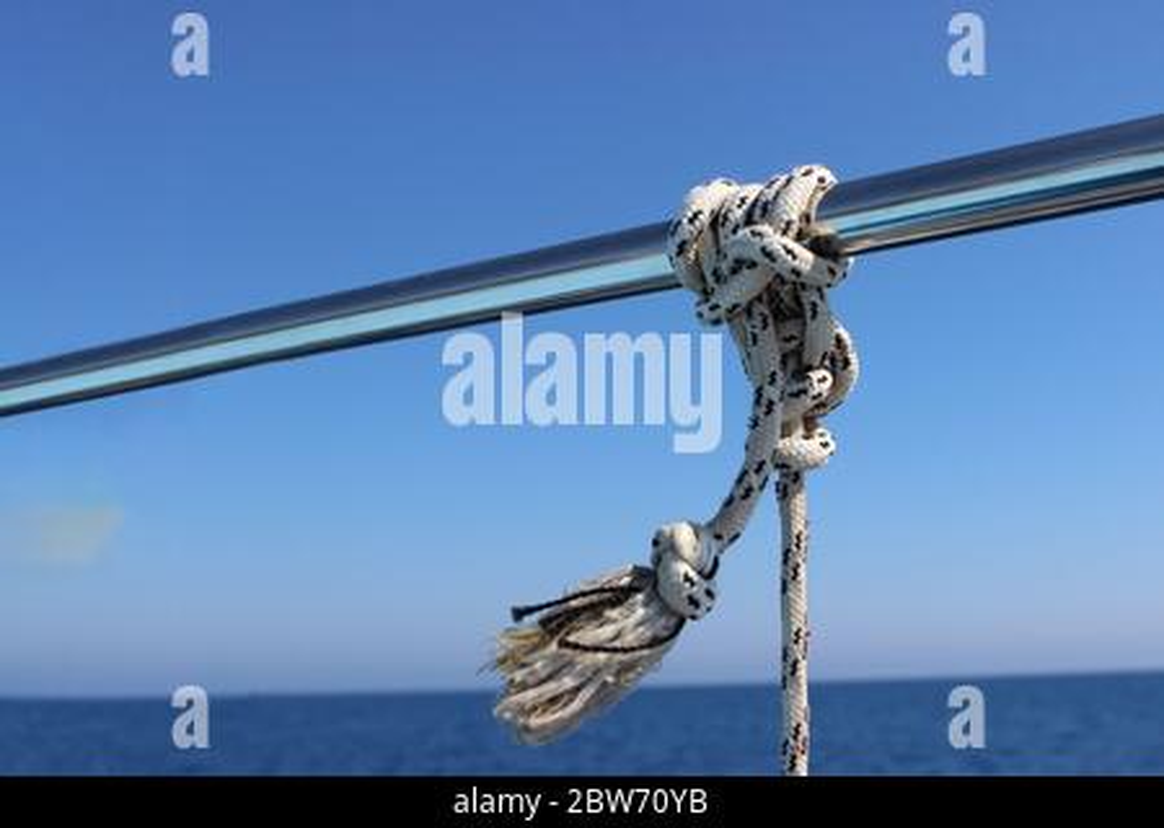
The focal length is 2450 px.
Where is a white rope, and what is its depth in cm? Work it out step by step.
Location: (785, 441)
Opposite edges: (557, 736), (826, 172)
Apparent size = √((826 - 557)² + (736 - 172)²) = 625 px
Real size ≈ 22.9 cm
Depth = focal length · real size / apparent size = 2450 · 22.9 / 625 = 89.8 cm
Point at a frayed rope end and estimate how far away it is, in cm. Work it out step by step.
Location: (580, 653)
Opposite edges: (497, 718), (658, 593)
Apparent size = √((658 - 497)² + (718 - 593)²) = 204 px
Real size ≈ 7.3 cm
Depth = focal length · real size / apparent size = 2450 · 7.3 / 204 = 87.7 cm
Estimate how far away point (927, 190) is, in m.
0.79
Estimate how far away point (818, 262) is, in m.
0.88
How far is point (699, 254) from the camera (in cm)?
91.0
